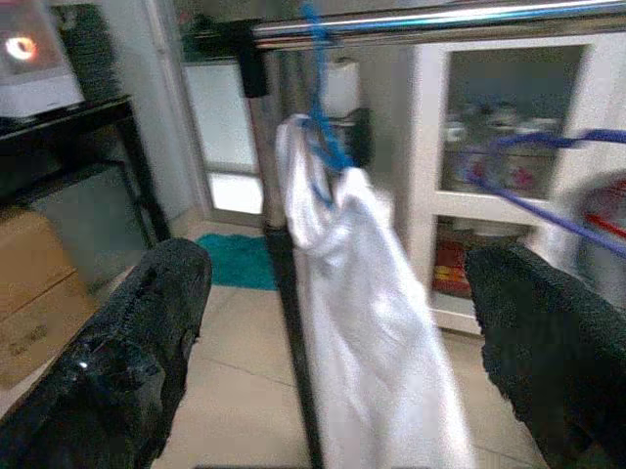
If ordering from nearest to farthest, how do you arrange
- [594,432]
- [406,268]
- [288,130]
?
1. [594,432]
2. [406,268]
3. [288,130]

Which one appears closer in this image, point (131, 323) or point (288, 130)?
point (131, 323)

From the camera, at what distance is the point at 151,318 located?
0.07 metres

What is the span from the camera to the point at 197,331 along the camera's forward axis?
95 mm

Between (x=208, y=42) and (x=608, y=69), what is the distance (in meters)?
0.75

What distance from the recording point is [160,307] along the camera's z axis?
0.241 feet

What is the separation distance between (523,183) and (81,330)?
3.266 feet

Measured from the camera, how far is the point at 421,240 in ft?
3.43

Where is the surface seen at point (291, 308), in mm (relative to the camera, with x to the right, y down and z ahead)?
(-23, 85, 440)

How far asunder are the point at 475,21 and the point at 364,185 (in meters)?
0.11

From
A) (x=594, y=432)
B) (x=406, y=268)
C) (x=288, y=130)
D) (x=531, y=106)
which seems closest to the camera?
(x=594, y=432)

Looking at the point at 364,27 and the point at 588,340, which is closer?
the point at 588,340

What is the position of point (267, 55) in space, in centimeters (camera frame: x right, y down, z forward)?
(-3.6, -14.1, 31.5)

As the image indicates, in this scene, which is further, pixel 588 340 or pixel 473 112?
pixel 473 112

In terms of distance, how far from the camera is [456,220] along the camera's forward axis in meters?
1.04

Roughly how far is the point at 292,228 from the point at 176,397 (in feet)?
0.98

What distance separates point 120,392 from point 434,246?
1.06m

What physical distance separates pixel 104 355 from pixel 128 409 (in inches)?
0.46

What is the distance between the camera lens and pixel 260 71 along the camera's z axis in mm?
306

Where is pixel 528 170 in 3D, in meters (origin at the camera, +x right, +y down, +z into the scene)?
(0.491, -0.139, 0.898)

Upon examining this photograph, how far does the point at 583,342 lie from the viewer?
6.5cm

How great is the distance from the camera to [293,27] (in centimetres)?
26.9

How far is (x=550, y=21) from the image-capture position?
21.7 centimetres
